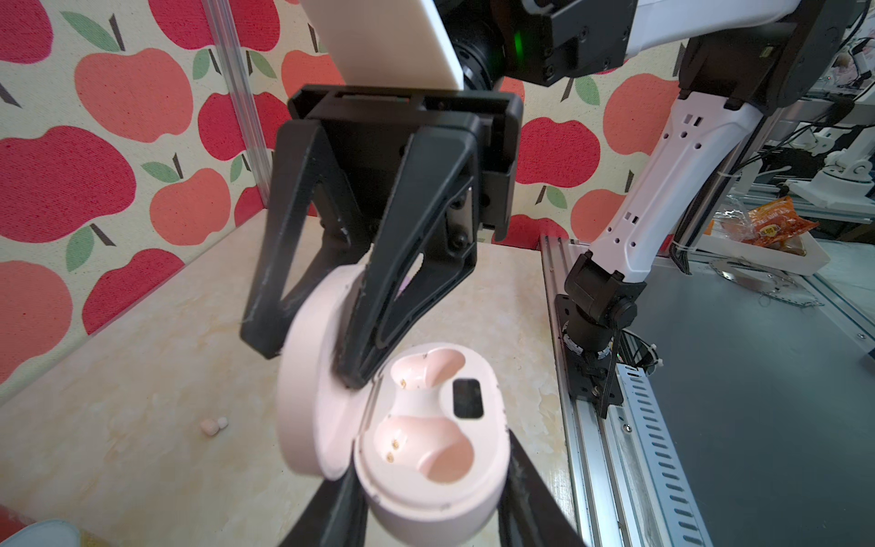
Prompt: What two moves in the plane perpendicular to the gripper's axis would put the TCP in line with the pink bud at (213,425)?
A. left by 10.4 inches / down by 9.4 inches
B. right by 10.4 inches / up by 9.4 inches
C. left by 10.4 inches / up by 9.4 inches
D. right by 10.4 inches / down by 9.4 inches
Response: A

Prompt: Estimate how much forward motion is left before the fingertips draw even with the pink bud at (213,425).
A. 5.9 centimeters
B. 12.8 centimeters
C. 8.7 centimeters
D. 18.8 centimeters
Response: D

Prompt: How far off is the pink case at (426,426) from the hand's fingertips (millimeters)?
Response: 20 millimeters

